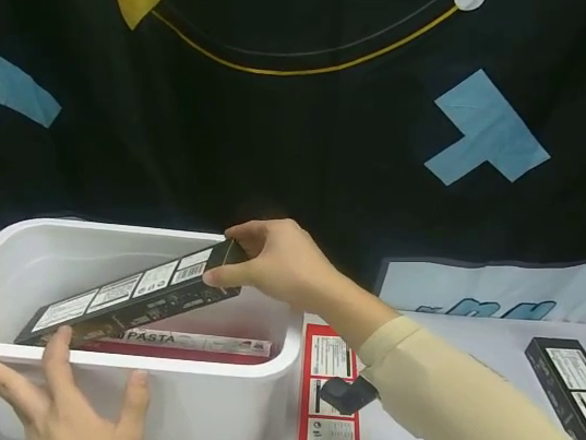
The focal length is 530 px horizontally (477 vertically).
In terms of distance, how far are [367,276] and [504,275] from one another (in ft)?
0.640

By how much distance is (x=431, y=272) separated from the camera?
0.740m

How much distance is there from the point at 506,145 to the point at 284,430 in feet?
1.427

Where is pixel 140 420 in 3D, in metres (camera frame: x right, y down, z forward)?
(-0.121, 0.178, 0.407)

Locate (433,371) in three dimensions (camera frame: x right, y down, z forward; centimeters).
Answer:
(10.3, 12.4, 37.7)

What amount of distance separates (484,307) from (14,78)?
692 millimetres

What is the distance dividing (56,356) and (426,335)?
0.290 meters

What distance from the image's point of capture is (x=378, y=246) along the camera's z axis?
2.316ft

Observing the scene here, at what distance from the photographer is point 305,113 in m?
0.590

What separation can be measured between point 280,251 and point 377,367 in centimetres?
14.1

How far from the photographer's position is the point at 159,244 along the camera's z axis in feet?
1.931

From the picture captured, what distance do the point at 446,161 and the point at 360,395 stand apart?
0.319 metres

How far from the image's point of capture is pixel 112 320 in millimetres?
550

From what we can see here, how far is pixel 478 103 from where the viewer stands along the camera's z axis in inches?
22.03

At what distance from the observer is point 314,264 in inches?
17.91

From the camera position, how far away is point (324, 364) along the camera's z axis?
0.633 meters

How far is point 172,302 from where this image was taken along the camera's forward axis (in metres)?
0.527

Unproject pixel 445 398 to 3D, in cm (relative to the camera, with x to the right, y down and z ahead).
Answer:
(10.9, 14.2, 36.4)
